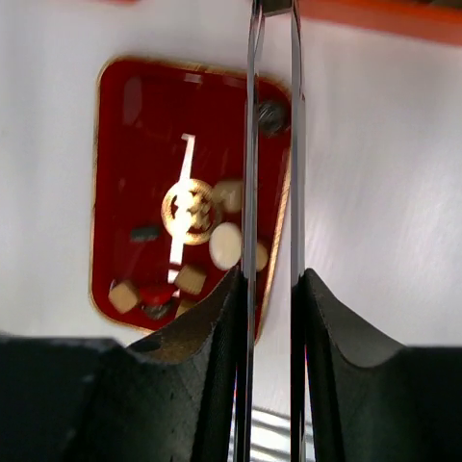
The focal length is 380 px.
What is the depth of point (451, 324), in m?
0.318
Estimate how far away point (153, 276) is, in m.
0.351
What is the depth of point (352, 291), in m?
0.326
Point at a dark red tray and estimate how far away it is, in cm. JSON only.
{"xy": [155, 103], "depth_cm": 31.1}
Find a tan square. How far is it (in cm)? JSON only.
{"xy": [125, 297], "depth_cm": 35.3}
